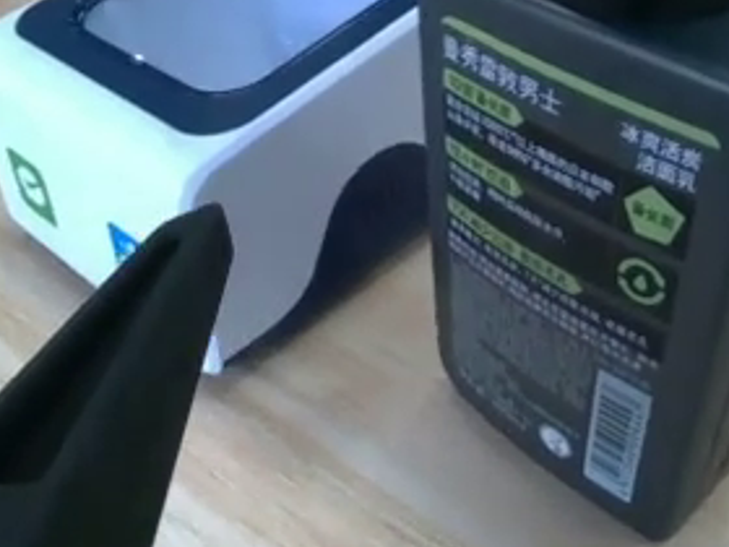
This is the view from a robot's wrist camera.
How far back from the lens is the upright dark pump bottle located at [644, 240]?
11.6cm
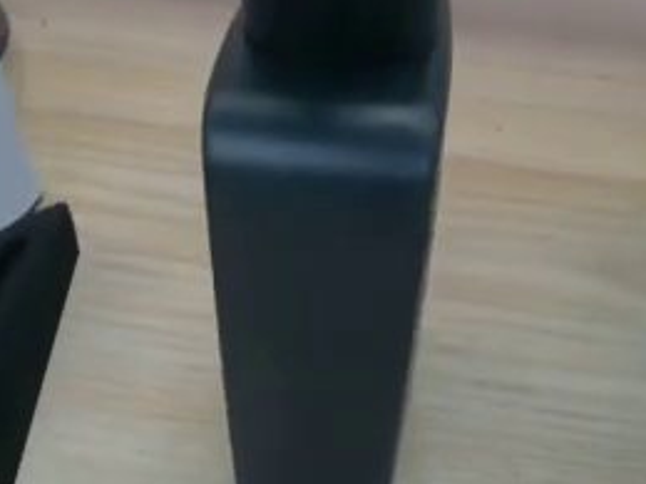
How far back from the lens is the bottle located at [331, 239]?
11.3cm
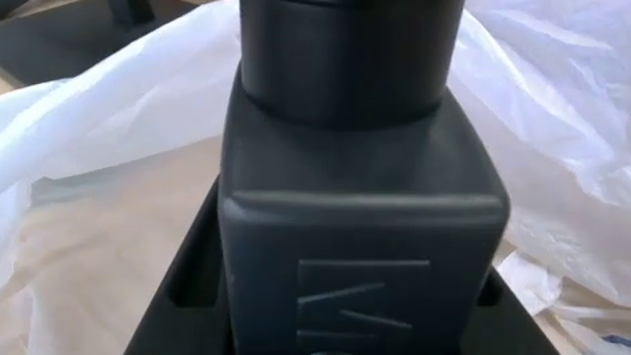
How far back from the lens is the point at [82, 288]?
17.7cm
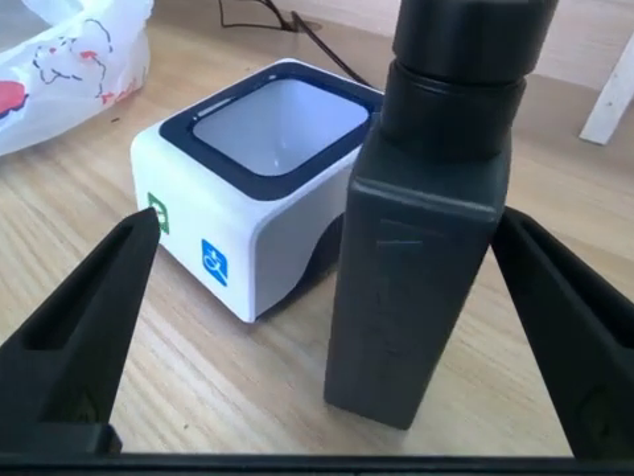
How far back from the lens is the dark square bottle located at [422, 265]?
10.4cm
